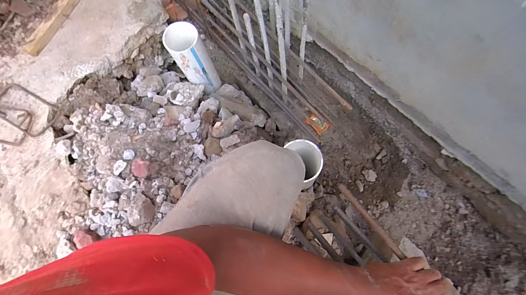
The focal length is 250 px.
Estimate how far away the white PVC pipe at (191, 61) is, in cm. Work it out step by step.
Endpoints: (170, 24), (217, 89)
Real size ≈ 28.8 cm
Size in pixels = √((217 - 170)² + (89 - 24)²) = 80 px
Depth = focal length × real size / size in pixels = 250 × 28.8 / 80 = 90.0 cm
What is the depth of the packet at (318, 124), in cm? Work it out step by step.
Endpoints: (309, 116), (325, 131)
Real size ≈ 8.6 cm
Size in pixels = √((325 - 309)² + (131 - 116)²) = 22 px
Depth = focal length × real size / size in pixels = 250 × 8.6 / 22 = 97.7 cm
